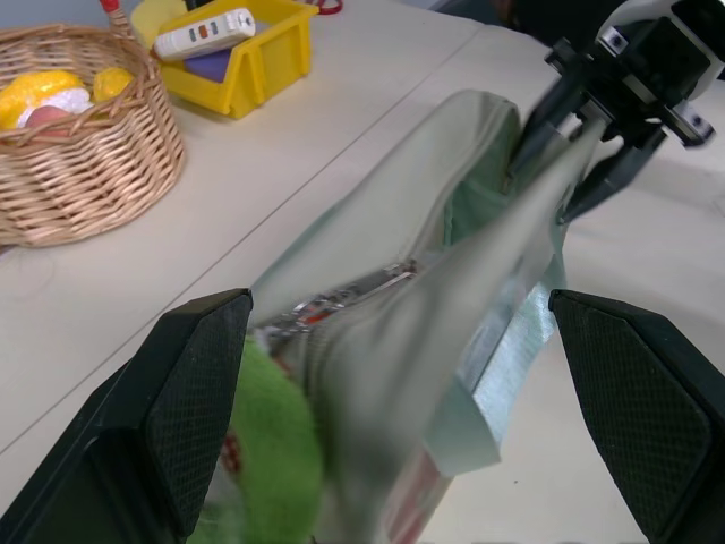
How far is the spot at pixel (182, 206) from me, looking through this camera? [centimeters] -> The spot at pixel (182, 206) sits about 40.3 centimeters away.
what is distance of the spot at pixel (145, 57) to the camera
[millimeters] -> That's 380 millimeters.
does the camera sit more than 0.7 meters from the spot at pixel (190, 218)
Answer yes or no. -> no
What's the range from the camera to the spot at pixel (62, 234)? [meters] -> It's roughly 0.357 meters from the lens.
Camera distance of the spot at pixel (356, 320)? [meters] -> Approximately 0.129 meters.
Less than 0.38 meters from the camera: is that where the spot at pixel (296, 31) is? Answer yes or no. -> no
